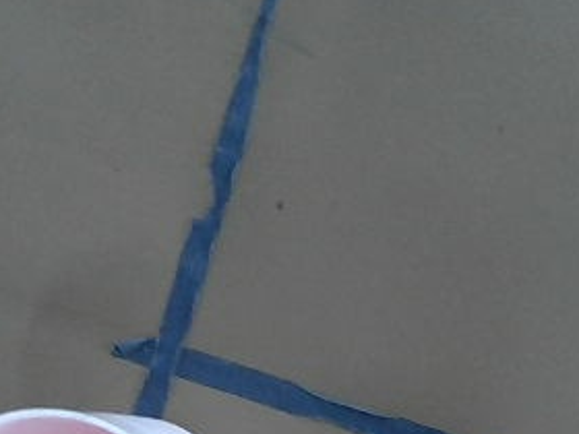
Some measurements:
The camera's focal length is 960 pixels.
### what's the real distance pixel (x=559, y=145) to pixel (x=313, y=89)
I need it in m.
0.081

### From this vantage point, how far off is pixel (x=559, y=145), in m?
0.301

### Guess how far pixel (x=546, y=286) is from the lens. I need it in m.
0.297

### In this picture, how far from the camera is pixel (x=313, y=89), in m?
0.315

### How far away from the viewer does pixel (x=87, y=15) sit, in m?
0.329

